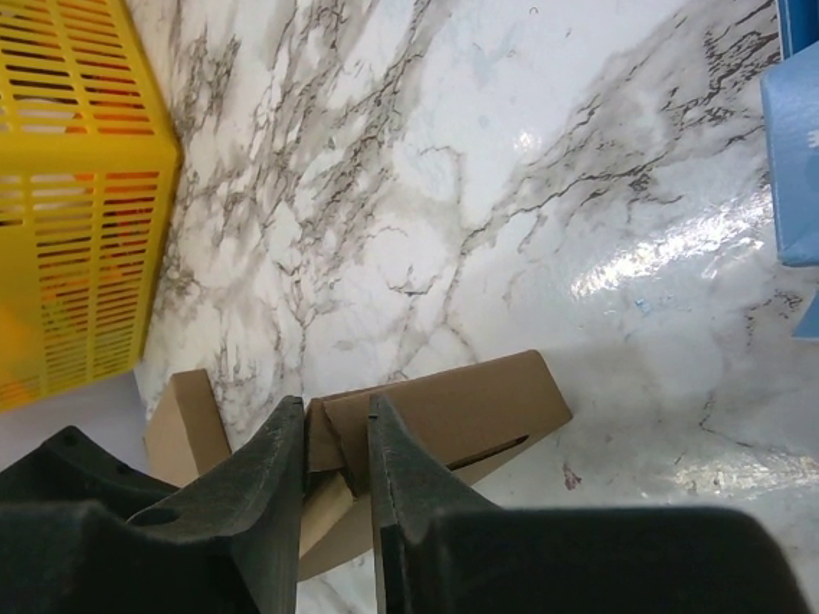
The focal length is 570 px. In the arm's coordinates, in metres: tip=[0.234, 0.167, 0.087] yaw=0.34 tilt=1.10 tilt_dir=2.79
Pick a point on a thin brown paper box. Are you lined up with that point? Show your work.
Thin brown paper box: at (475, 416)
Spot straight below the gripper: (415, 391)
Gap right in the picture ~ 0.011 m
Gap up in the picture ~ -0.008 m
Picture right, in the arm's axes = (cos(yaw), sin(yaw)) = (cos(0.34), sin(0.34)) = (0.943, 0.333)
Picture up, in the arm's axes = (-sin(yaw), cos(yaw)) = (-0.333, 0.943)
Move = gap right * picture right + gap up * picture up = 0.011 * (0.943, 0.333) + (-0.008) * (-0.333, 0.943) = (0.013, -0.004) m
Goal = tip + move = (0.234, 0.167) + (0.013, -0.004) = (0.247, 0.163) m
Distance to move = sqrt(0.013**2 + (-0.004)**2) = 0.014 m
Lined up (within 0.02 m)? 0.014 < 0.02, so yes
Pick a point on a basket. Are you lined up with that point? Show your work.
Basket: at (39, 153)
Spot straight below the gripper: (415, 391)
Gap right in the picture ~ -0.329 m
Gap up in the picture ~ 0.081 m
Picture right, in the arm's axes = (cos(yaw), sin(yaw)) = (cos(0.34), sin(0.34)) = (0.943, 0.333)
Picture up, in the arm's axes = (-sin(yaw), cos(yaw)) = (-0.333, 0.943)
Move = gap right * picture right + gap up * picture up = -0.329 * (0.943, 0.333) + 0.081 * (-0.333, 0.943) = (-0.337, -0.033) m
Goal = tip + move = (0.234, 0.167) + (-0.337, -0.033) = (-0.103, 0.134) m
Distance to move = sqrt((-0.337)**2 + (-0.033)**2) = 0.339 m
Lined up (within 0.02 m)? 0.339 >= 0.02, so no
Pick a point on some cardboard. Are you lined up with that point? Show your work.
Cardboard: at (183, 437)
Spot straight below the gripper: (415, 391)
Gap right in the picture ~ -0.334 m
Gap up in the picture ~ -0.149 m
Picture right, in the arm's axes = (cos(yaw), sin(yaw)) = (cos(0.34), sin(0.34)) = (0.943, 0.333)
Picture up, in the arm's axes = (-sin(yaw), cos(yaw)) = (-0.333, 0.943)
Move = gap right * picture right + gap up * picture up = -0.334 * (0.943, 0.333) + (-0.149) * (-0.333, 0.943) = (-0.265, -0.252) m
Goal = tip + move = (0.234, 0.167) + (-0.265, -0.252) = (-0.031, -0.085) m
Distance to move = sqrt((-0.265)**2 + (-0.252)**2) = 0.366 m
Lined up (within 0.02 m)? 0.366 >= 0.02, so no
